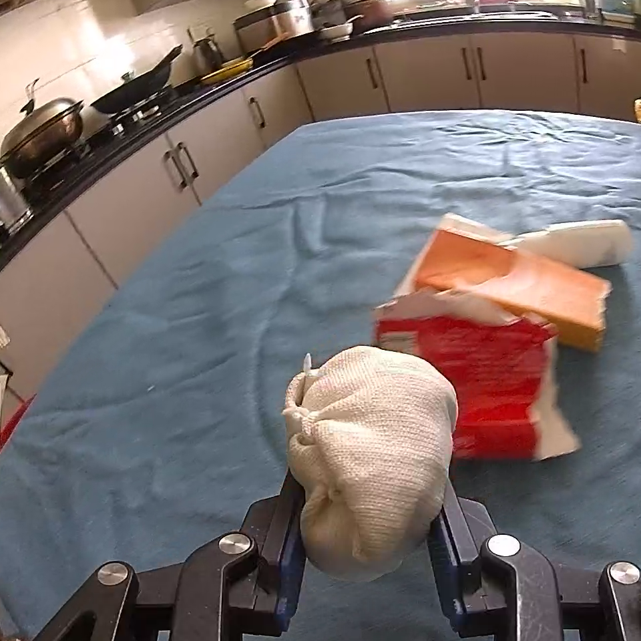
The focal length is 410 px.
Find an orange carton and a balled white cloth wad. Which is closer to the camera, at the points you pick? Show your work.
Orange carton: at (510, 286), depth ~ 19.3 cm
Balled white cloth wad: at (370, 454), depth ~ 8.5 cm
Depths: 8.5 < 19.3
Closer: balled white cloth wad
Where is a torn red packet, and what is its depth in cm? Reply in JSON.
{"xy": [477, 386], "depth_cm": 18.8}
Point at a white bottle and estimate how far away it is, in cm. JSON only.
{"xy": [577, 244], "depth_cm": 22.0}
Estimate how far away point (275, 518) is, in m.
0.09
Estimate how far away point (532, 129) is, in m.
0.40
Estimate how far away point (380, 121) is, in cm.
51.6
